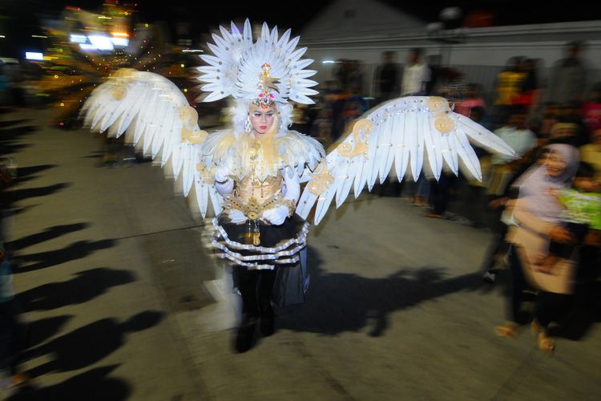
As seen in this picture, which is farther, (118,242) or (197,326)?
(118,242)

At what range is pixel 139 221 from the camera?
5211mm

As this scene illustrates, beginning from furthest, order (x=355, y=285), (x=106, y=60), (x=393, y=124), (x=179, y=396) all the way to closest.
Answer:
(x=106, y=60), (x=355, y=285), (x=393, y=124), (x=179, y=396)

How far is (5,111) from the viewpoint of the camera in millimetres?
13766

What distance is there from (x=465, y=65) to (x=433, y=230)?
6112mm

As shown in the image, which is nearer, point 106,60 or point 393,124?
point 393,124

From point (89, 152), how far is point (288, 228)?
7.78 meters

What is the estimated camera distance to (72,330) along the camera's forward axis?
2.99m

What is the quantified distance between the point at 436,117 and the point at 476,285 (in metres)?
1.88

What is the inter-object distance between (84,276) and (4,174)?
1637mm

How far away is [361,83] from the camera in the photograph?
31.3ft

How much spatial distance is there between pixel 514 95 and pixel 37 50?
2350cm

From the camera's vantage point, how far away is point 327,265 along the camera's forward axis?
4227 mm

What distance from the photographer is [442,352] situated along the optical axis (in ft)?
9.54

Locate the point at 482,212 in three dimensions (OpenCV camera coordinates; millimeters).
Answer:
(2664, 170, 5867)

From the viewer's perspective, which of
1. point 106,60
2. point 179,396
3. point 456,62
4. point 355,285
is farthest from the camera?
point 456,62

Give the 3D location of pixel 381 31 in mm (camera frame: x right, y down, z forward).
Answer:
(3135, -6503, 15477)

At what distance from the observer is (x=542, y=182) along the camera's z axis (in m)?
2.72

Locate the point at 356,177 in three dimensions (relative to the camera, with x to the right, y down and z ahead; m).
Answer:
(0.43, -0.17, 3.05)

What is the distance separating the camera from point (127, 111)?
3.23 m

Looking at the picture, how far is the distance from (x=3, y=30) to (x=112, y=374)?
946 inches

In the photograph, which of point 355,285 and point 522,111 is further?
point 522,111

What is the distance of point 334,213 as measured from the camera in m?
5.65
